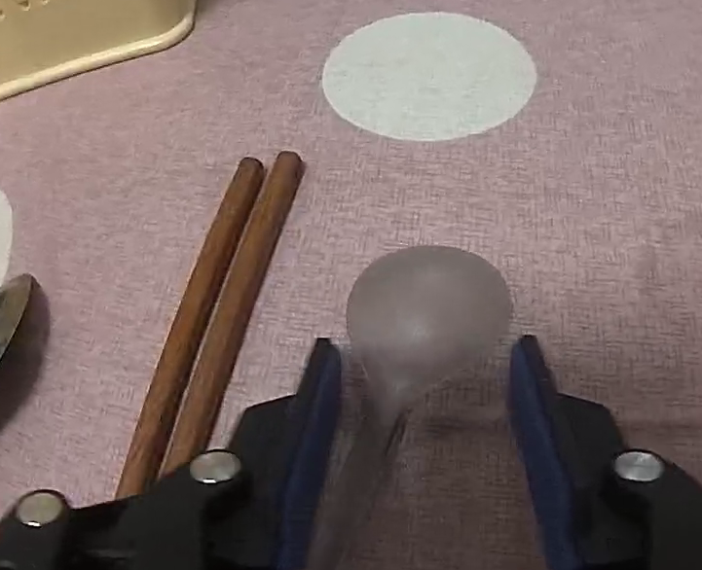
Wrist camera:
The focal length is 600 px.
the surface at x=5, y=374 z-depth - 0.149m
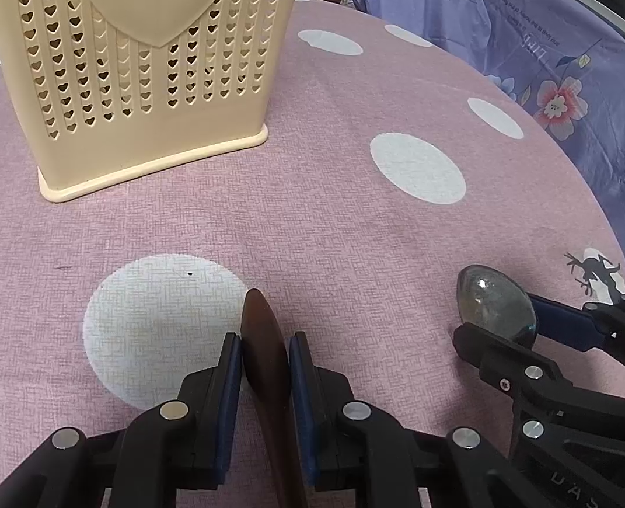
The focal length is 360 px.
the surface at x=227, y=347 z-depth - 0.109m
